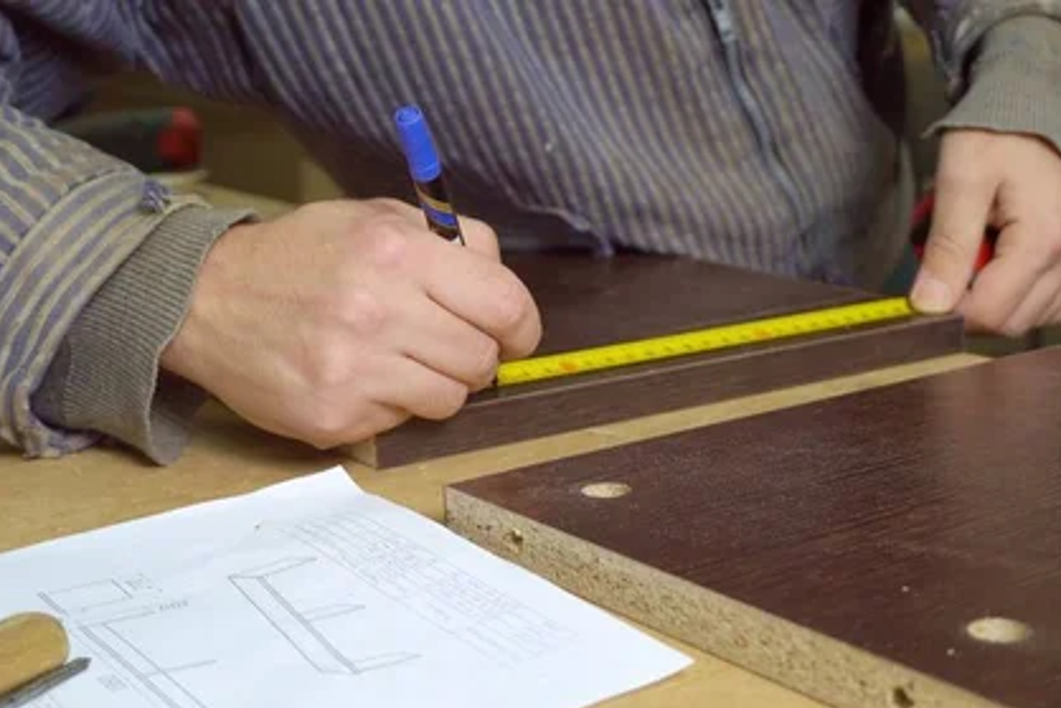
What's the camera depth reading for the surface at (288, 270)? 102.1 centimetres
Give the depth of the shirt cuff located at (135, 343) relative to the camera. 104.0 centimetres
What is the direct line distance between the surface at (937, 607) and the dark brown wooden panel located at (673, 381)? 30.4 centimetres
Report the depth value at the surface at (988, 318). 124.5 centimetres
